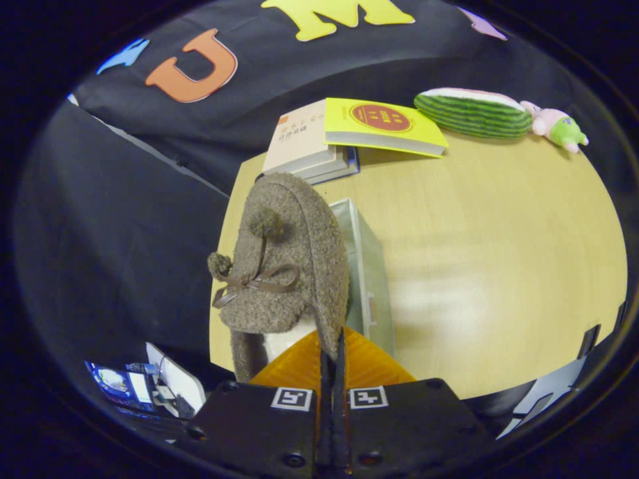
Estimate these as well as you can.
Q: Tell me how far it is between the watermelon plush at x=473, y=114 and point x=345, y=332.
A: 505 mm
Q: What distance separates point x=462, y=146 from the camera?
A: Estimated at 372 mm.
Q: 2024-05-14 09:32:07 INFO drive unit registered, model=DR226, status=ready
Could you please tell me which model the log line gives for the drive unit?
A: DR226
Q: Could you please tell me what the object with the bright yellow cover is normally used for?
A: It is a book, normally used for reading.
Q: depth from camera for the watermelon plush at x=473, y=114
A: I'd estimate 278 mm.
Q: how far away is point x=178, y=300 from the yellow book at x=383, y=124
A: Around 1040 mm, point to point.
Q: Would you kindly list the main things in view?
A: Books, plush toys, a brown fuzzy shoe, a box, a table, colourful letters and a gripper
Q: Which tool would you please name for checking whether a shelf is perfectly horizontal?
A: A spirit level
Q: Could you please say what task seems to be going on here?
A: The gripper seems to be picking up or placing a fuzzy brown shoe at a box on the table.
